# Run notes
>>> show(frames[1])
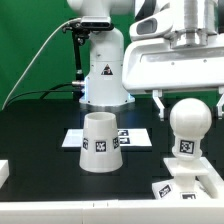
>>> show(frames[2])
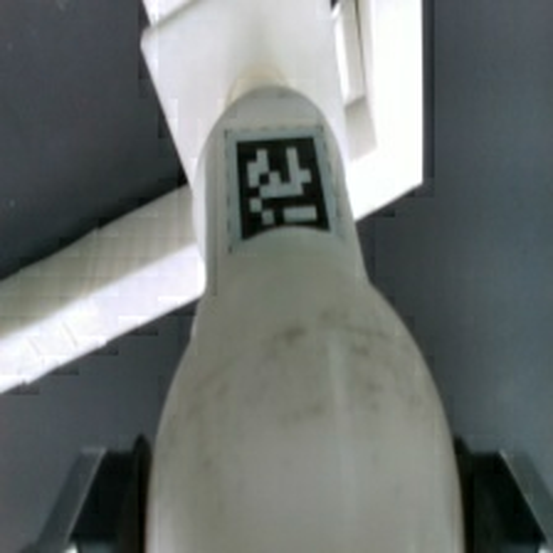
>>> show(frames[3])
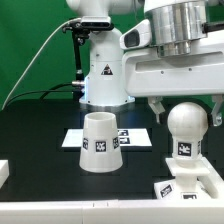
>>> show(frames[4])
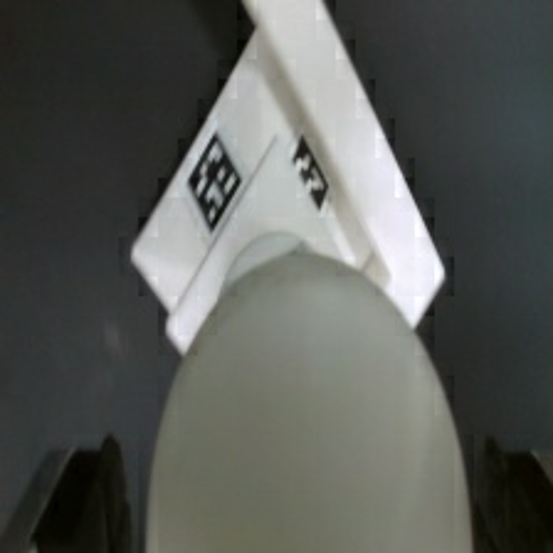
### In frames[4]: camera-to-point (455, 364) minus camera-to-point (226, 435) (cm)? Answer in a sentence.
The distance from the camera to point (455, 364) minus the distance to point (226, 435) comes out to 16 cm.

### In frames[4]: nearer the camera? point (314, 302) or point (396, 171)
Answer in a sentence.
The nearer to the camera, of point (314, 302) and point (396, 171), is point (314, 302).

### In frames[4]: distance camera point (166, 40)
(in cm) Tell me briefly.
From the lens, point (166, 40) is about 18 cm away.

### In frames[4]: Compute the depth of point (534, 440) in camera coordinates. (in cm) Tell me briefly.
Point (534, 440) is at a depth of 26 cm.

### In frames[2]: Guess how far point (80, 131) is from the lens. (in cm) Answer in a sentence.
The distance from the camera to point (80, 131) comes out to 20 cm.

